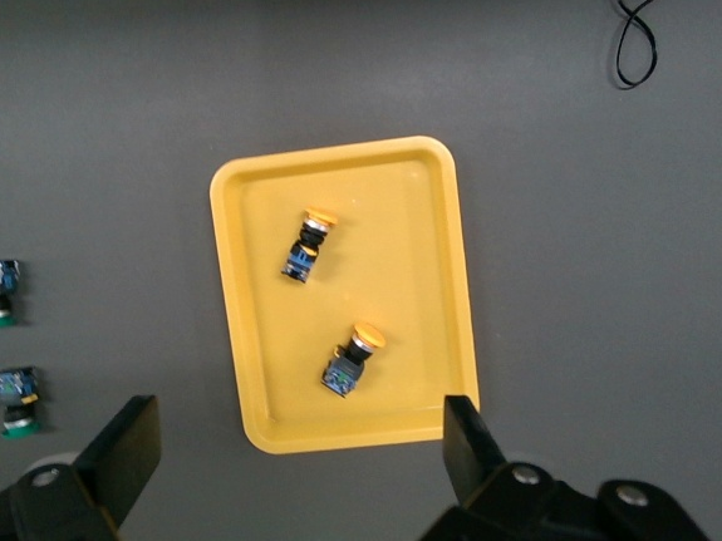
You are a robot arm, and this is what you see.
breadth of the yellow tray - 10.6 inches.
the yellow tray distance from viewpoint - 22.0 inches.
